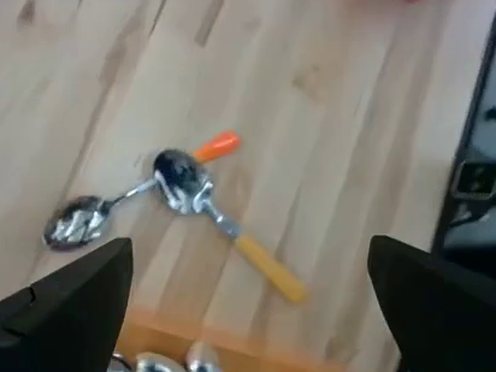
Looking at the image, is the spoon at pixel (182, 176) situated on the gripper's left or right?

left

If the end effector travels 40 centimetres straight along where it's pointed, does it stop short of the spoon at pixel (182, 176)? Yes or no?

No

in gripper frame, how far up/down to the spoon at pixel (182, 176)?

Down: 4.0 centimetres

